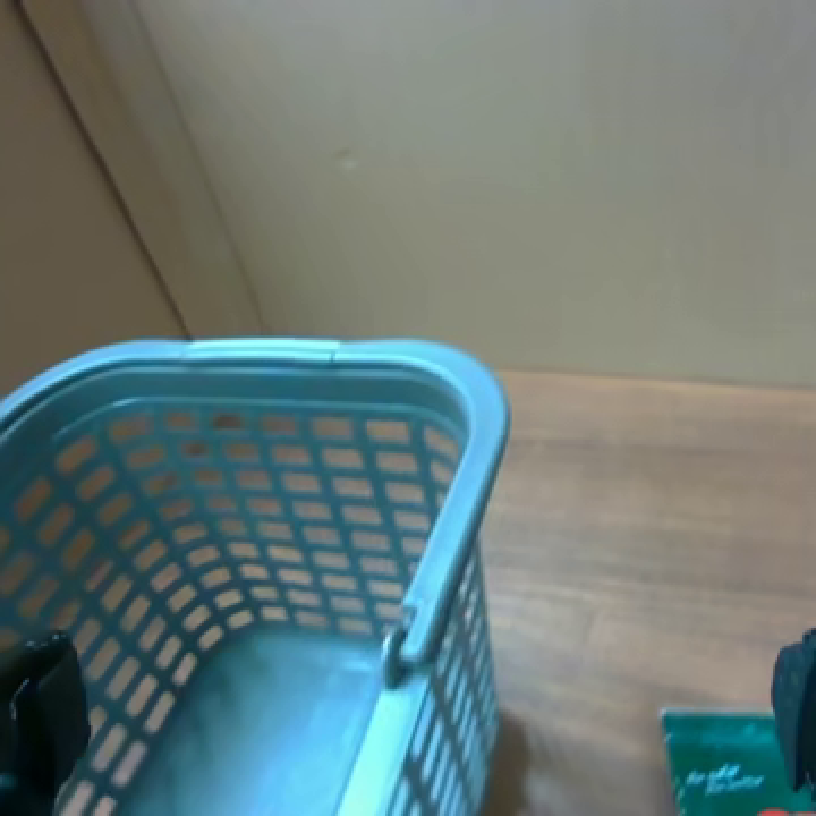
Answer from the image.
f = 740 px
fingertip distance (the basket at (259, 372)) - 31.7 cm.
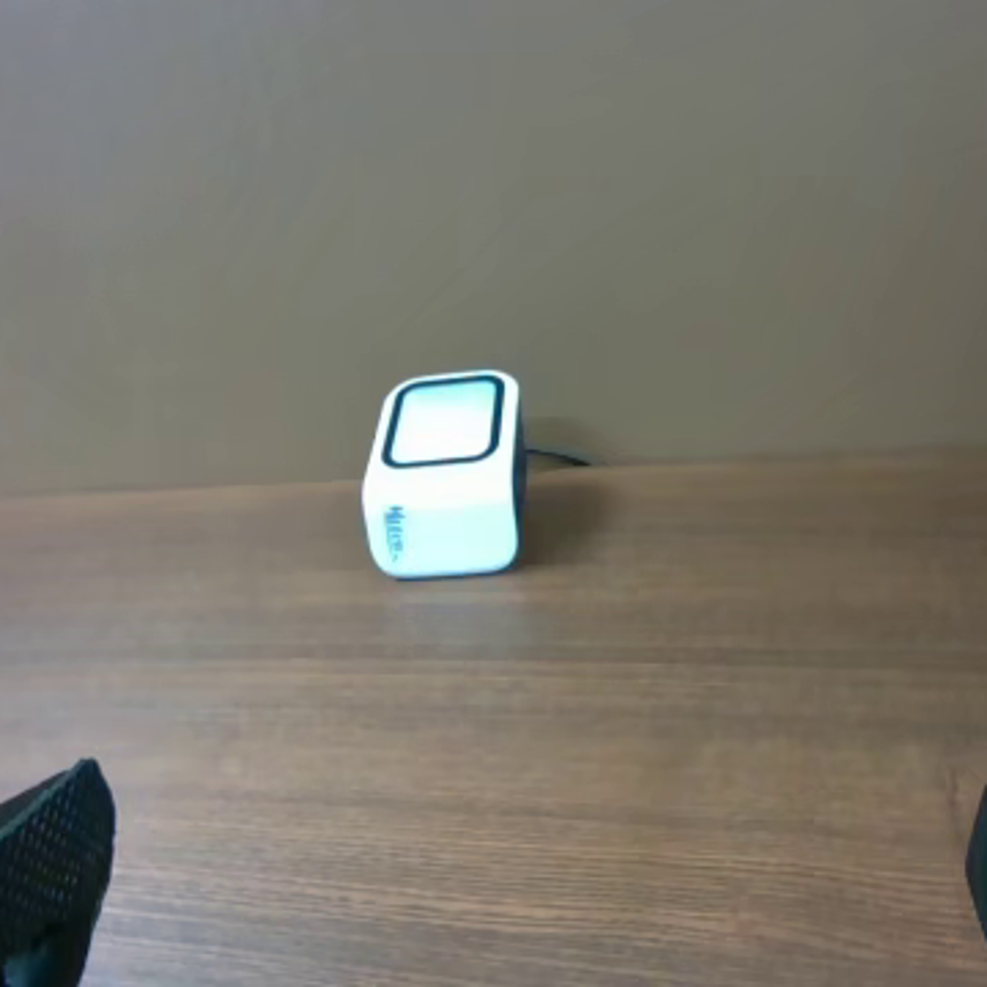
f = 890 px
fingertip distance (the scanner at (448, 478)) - 41.9 cm.
